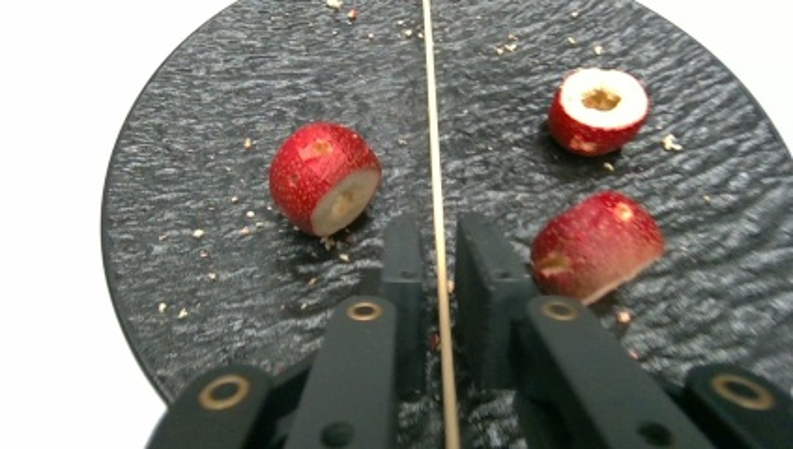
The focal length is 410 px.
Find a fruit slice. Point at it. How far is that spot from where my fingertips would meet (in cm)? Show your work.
Where the fingertips would meet: at (431, 251), depth: about 11.4 cm
Fruit slice: at (599, 111), depth: about 13.2 cm
Forward = object depth - fingertip depth = 13.2 - 11.4 = 1.8 cm
Right of the fingertips: about 5.7 cm
Down from the fingertips: about -4.5 cm
Straight-line distance = sqrt(forward^2 + right^2 + down^2) = sqrt(1.8^2 + 5.7^2 + (-4.5)^2) = 7.5 cm
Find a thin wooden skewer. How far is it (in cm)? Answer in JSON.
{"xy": [447, 360], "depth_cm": 8.5}
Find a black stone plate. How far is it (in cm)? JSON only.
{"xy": [279, 68], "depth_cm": 15.1}
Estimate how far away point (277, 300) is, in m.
0.11
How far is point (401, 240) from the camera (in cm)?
9.2
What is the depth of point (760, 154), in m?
0.13
